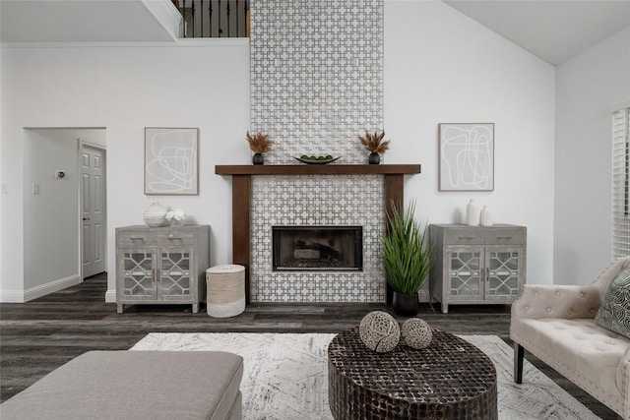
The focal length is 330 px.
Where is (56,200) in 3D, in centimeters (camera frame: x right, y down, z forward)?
(-332, -13, 421)

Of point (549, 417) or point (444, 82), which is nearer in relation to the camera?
point (549, 417)

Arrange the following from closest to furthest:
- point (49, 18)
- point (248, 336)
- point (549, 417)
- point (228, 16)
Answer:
point (549, 417), point (248, 336), point (49, 18), point (228, 16)

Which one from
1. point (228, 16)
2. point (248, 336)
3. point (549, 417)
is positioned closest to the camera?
point (549, 417)

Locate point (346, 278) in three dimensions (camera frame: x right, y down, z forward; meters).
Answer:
(0.36, 0.77, 3.68)

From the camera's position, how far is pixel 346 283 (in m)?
3.68

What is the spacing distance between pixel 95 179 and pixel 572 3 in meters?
6.25

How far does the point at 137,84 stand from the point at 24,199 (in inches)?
74.1

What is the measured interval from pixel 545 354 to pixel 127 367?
199 centimetres

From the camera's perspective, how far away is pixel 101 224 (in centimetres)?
532

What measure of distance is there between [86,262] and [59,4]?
3.39m

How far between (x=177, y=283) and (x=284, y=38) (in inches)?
115

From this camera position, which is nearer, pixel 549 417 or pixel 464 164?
pixel 549 417

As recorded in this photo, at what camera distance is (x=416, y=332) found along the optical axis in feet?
5.06

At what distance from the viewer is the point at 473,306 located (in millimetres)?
3537

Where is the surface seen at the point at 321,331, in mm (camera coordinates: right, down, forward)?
(55, 1058, 2846)

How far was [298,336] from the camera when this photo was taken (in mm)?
2701

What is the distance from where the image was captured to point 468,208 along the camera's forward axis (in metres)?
3.57

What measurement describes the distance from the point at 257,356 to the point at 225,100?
2.78 meters

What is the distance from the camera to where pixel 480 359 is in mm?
1440

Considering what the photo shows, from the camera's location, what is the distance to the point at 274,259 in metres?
3.73

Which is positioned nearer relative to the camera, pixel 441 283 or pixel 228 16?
pixel 441 283

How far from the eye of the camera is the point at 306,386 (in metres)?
1.98
